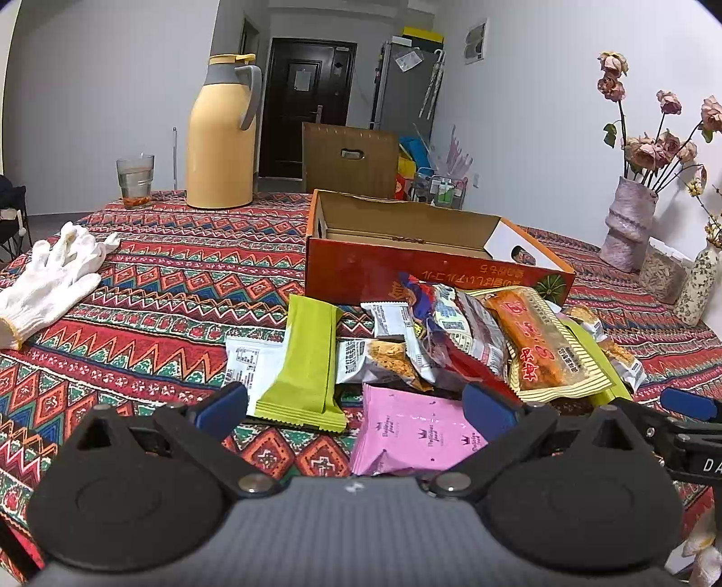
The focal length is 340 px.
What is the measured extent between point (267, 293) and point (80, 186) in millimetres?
3414

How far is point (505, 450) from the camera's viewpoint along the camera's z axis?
69 mm

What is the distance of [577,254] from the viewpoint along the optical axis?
0.721 m

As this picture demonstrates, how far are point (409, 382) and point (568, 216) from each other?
4.070ft

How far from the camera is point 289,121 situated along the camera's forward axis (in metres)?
4.272

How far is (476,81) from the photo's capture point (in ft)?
6.117

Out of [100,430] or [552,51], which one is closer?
[100,430]

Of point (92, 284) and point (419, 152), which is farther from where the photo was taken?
point (419, 152)

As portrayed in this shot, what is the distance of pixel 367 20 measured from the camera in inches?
137.37

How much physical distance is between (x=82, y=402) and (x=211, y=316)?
0.493 ft

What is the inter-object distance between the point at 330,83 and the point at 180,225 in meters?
4.605

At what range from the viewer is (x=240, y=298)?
338mm

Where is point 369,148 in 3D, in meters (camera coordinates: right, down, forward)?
(0.053, -0.603, 1.231)

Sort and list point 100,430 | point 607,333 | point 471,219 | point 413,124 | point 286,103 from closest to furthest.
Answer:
point 100,430 → point 607,333 → point 471,219 → point 413,124 → point 286,103

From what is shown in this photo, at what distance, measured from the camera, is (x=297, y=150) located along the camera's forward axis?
4496mm

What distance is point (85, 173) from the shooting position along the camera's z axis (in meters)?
2.254

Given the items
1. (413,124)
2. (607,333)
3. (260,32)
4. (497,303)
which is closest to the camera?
(497,303)

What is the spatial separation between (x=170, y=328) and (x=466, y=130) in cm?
239.3

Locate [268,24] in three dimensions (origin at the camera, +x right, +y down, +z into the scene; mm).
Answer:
(-1175, -3738, 3283)

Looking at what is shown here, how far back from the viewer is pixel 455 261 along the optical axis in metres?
0.333

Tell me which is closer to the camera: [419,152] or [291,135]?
[419,152]

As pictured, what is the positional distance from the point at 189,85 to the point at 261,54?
206.6cm

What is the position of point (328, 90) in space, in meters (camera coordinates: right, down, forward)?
(-0.391, -2.984, 4.091)
